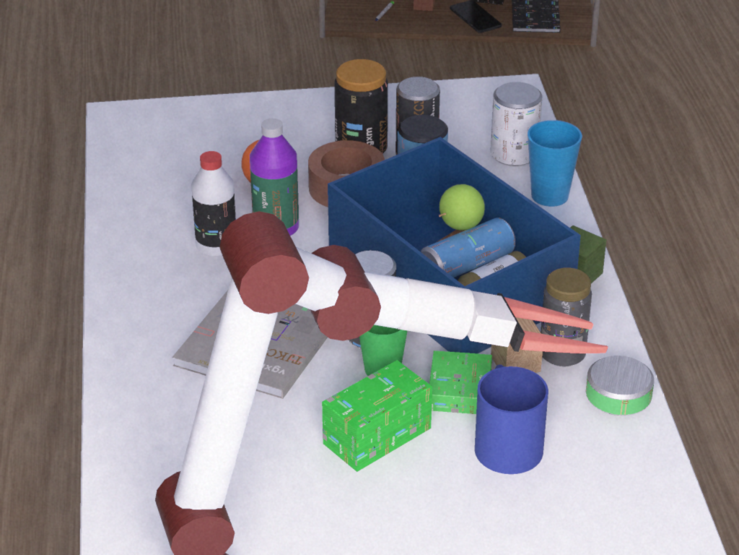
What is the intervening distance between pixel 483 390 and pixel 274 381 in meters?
0.285

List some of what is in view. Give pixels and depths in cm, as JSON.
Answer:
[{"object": "bottle", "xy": [212, 203], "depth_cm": 239.5}]

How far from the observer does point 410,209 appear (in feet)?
8.234

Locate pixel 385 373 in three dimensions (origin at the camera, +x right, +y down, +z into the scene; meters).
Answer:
(0.019, 0.120, 2.136)

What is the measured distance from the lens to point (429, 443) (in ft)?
7.023

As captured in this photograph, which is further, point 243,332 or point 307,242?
point 307,242

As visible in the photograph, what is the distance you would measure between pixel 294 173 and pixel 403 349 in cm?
35.5

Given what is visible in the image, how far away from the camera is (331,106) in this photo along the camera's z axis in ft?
9.089

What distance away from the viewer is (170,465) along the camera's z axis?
2.109 metres

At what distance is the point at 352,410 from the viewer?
2.083 metres

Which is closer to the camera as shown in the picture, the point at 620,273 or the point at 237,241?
the point at 237,241

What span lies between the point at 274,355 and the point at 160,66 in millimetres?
2096

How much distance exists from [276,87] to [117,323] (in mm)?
1885

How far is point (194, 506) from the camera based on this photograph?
1.822 metres

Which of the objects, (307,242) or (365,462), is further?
(307,242)

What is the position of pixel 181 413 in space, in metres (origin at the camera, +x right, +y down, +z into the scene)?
(-0.239, 0.173, 2.184)

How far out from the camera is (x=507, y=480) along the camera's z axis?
2088 mm

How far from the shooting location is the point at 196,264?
2435 mm
